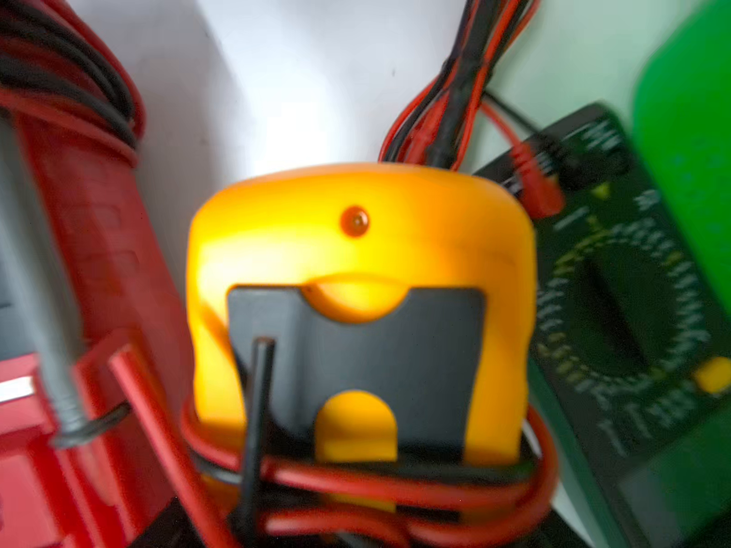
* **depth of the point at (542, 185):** 10 cm.
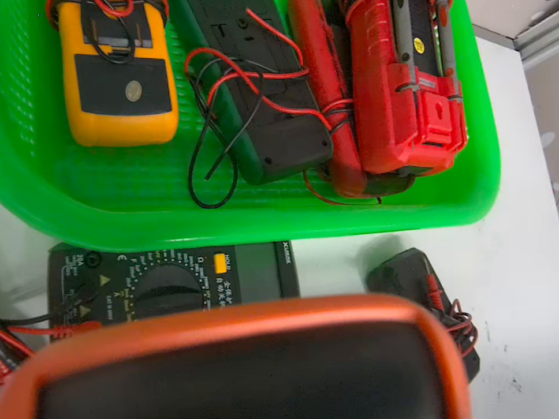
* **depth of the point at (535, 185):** 59 cm.
